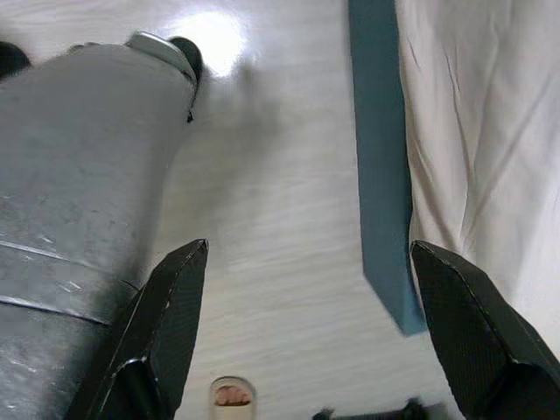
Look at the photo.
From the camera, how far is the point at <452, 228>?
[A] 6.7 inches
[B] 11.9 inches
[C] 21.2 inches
B
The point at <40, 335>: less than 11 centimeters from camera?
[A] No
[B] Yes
B
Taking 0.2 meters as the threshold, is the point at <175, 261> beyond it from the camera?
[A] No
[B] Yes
A
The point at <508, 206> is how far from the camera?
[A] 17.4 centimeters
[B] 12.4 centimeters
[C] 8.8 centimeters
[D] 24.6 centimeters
D
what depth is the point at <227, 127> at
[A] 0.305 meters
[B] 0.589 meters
B
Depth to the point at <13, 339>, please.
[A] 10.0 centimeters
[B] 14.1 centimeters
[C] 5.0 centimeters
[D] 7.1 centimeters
D
